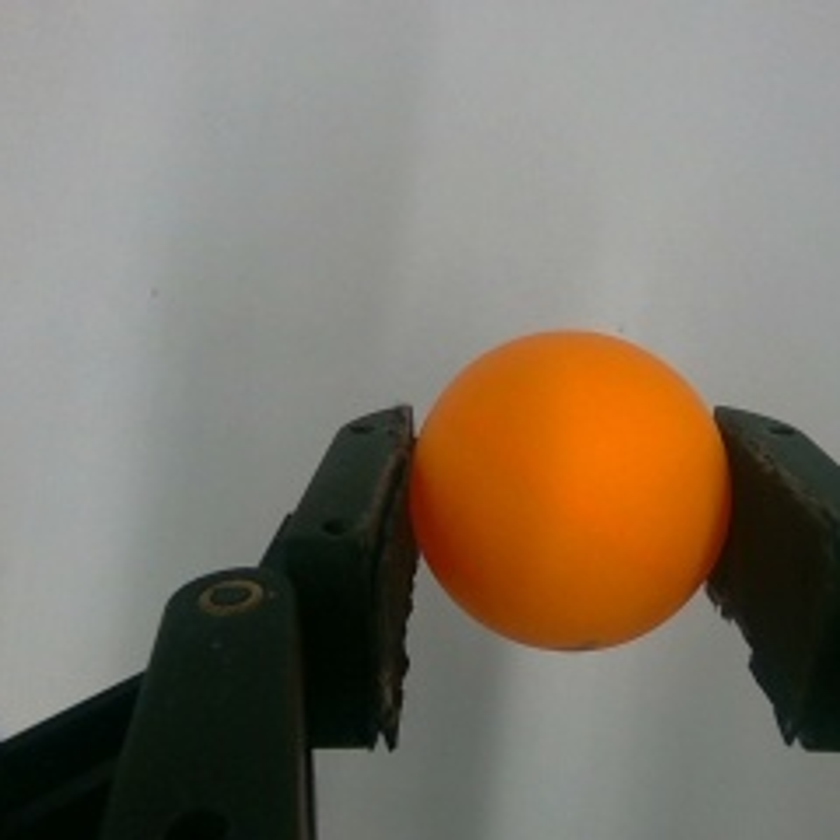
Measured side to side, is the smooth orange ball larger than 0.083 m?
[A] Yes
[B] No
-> B
